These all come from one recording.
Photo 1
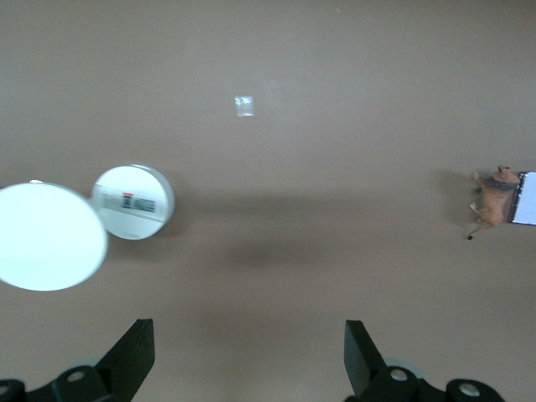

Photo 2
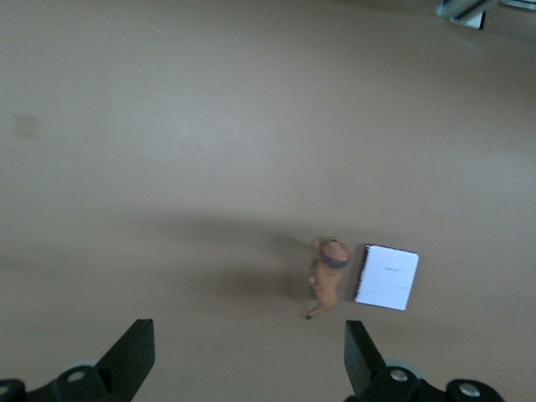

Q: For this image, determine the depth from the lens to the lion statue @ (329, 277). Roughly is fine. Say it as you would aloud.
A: Forty-one centimetres
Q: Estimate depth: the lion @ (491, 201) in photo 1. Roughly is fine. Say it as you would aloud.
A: Forty-nine centimetres
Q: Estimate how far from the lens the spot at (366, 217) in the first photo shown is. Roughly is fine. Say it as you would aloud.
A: Fifty-four centimetres
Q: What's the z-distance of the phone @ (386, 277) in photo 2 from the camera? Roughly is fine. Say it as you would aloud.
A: Forty-six centimetres
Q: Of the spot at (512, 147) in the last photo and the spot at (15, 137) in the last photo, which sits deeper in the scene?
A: The spot at (512, 147) in the last photo
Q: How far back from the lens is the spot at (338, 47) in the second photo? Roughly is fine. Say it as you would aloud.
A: Forty-two centimetres
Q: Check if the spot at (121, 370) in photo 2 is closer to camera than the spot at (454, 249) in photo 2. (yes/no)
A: Yes
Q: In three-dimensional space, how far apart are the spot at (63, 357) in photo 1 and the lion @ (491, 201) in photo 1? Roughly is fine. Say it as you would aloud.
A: Seventy-nine centimetres
